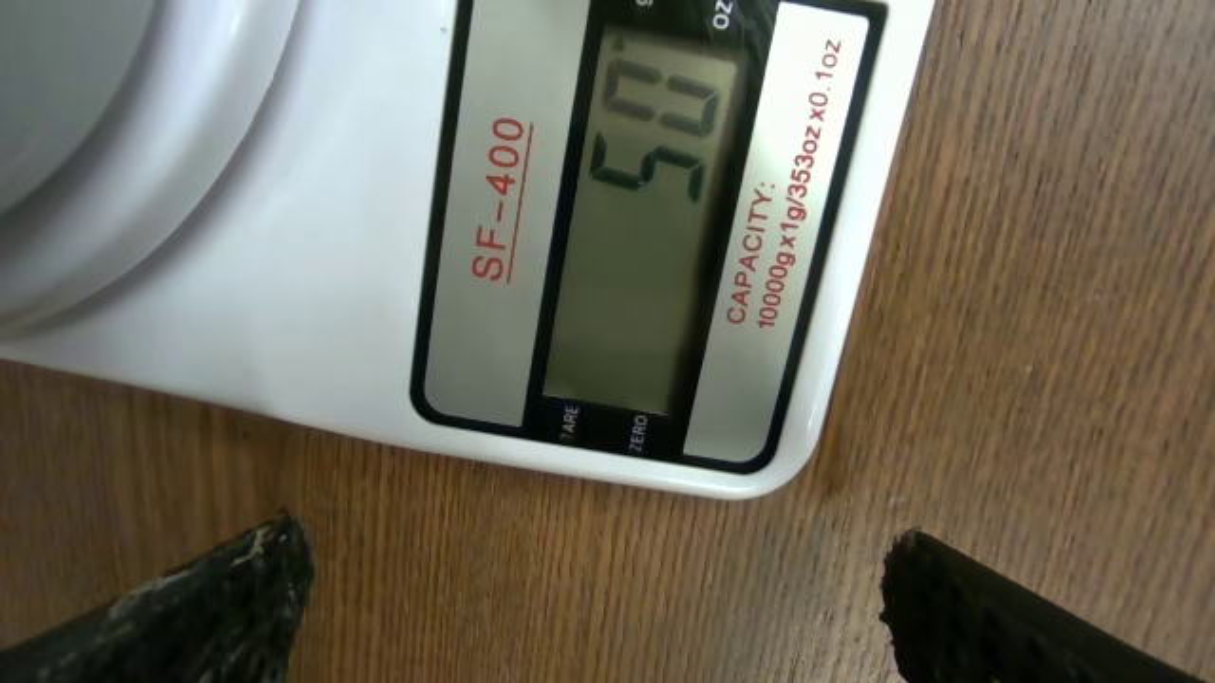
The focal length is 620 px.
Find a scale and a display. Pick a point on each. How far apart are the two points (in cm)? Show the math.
Scale: at (631, 171), depth ≈ 8.6 cm
Display: at (669, 82), depth ≈ 8.3 cm
Offset across the image ≈ 1.3 cm
Depth offset = 8.6 - 8.3 = 0.3 cm
Distance = sqrt(offset across the image^2 + depth offset^2) = sqrt(1.3^2 + 0.3^2) = 1.3 cm
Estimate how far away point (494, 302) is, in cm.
8.9
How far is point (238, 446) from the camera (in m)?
0.123
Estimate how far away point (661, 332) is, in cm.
9.0
